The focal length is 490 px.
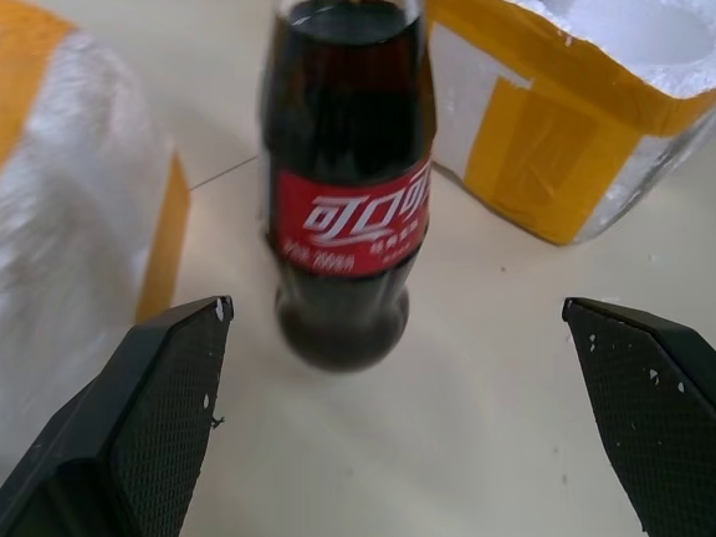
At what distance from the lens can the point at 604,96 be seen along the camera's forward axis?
7.33 inches

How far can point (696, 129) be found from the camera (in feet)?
0.691

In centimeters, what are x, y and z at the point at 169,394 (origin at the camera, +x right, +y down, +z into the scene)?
(-2.8, 1.9, 7.1)

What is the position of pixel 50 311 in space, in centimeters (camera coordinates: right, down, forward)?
(-8.9, 1.3, 14.0)

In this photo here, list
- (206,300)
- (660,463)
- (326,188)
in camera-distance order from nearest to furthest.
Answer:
1. (660,463)
2. (206,300)
3. (326,188)

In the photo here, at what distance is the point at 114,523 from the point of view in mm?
60

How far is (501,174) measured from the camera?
0.806 feet

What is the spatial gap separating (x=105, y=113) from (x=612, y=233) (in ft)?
0.809

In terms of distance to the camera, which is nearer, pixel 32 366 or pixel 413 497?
pixel 32 366

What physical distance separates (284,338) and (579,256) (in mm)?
156

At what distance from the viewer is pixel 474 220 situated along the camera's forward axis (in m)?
0.264

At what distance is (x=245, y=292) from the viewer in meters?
0.229

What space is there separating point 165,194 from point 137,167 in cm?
2.7

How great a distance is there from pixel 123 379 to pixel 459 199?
0.231m

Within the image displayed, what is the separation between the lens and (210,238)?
24.9 cm

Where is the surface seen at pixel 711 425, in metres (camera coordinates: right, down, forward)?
(0.045, 0.020, 0.062)

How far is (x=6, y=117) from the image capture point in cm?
15.3

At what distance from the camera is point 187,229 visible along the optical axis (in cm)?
25.3

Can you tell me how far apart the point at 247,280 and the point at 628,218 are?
8.10 inches

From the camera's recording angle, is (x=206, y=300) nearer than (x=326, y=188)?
Yes

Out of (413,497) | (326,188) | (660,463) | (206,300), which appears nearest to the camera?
(660,463)
